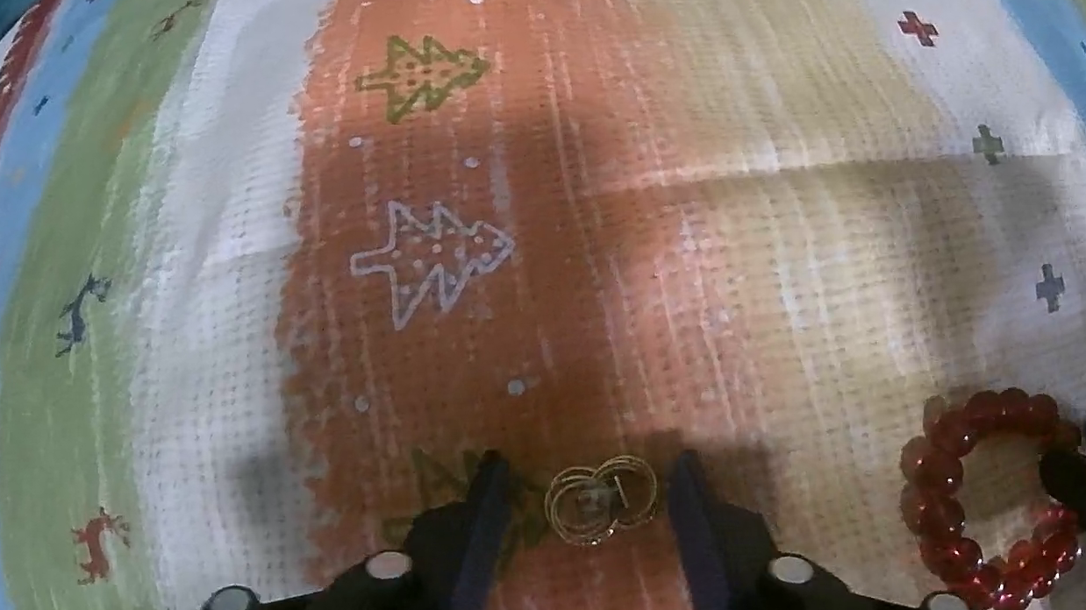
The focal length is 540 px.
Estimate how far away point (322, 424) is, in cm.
11.9
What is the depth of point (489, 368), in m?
0.124
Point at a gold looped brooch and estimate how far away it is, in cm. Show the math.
Location: (611, 496)
Endpoints: (594, 468), (611, 535)
Span in the image = sqrt((611 - 594)^2 + (535 - 468)^2) = 69 px
Actual span: about 1.6 cm
Distance = focal length * actual span / span in the image = 540 * 1.6 / 69 = 12.5 cm
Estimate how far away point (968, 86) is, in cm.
15.2
